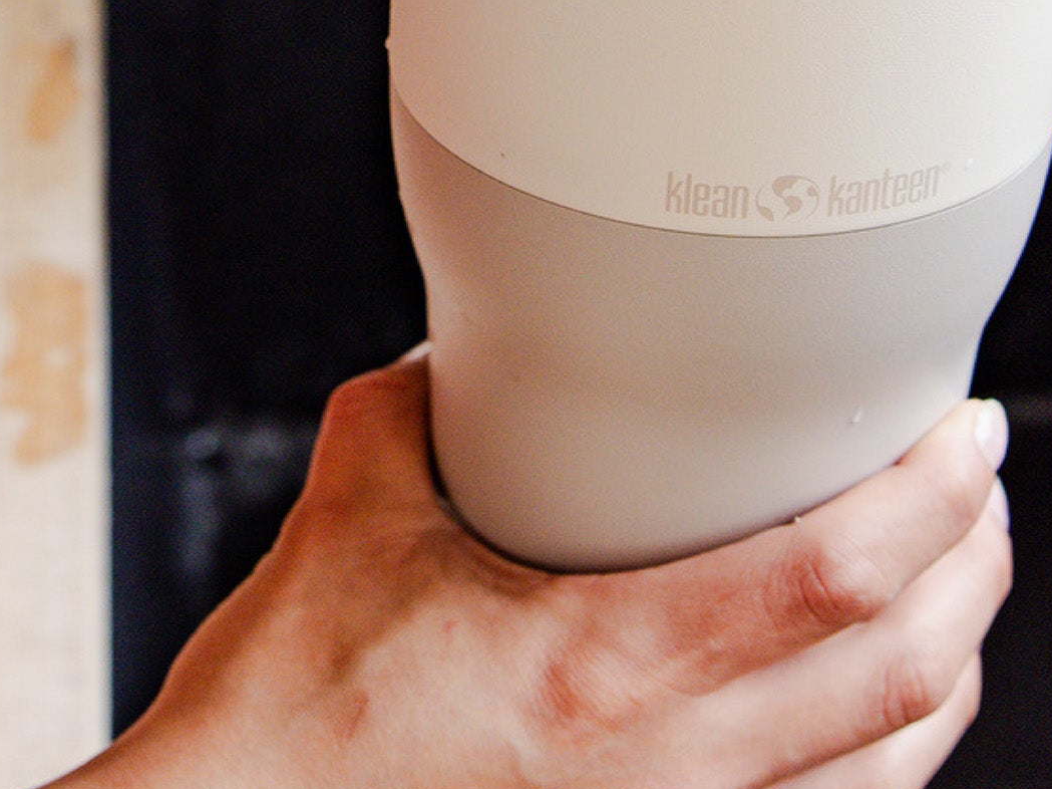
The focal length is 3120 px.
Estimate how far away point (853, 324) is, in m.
0.451
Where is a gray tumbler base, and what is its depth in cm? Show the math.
Position in the image: (680, 359)
Edge pixels: (434, 377), (976, 334)
Span in the image = sqrt((976 - 434)^2 + (377 - 334)^2) = 544 px
Physical span: about 8.2 cm
Depth = focal length * physical span / span in the image = 3120 * 8.2 / 544 = 47.0 cm
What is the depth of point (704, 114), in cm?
42.4
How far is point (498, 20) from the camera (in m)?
0.433
